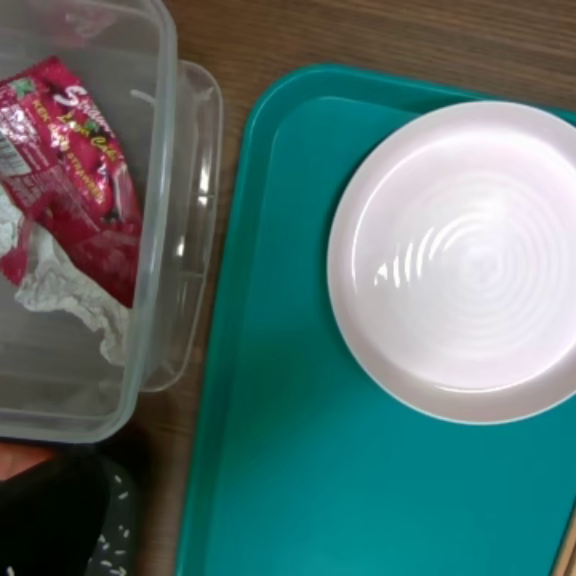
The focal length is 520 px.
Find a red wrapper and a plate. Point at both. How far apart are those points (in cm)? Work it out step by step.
Red wrapper: at (37, 125), depth ≈ 27.0 cm
Plate: at (485, 250), depth ≈ 31.6 cm
Difference in the image plane ≈ 25.3 cm
Depth difference = 31.6 - 27.0 = 4.6 cm
Total distance = √(difference in the image plane² + depth difference²) = √(25.3² + 4.6²) = 25.7 cm
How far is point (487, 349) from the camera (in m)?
0.321
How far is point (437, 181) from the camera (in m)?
0.309
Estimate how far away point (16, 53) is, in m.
0.288
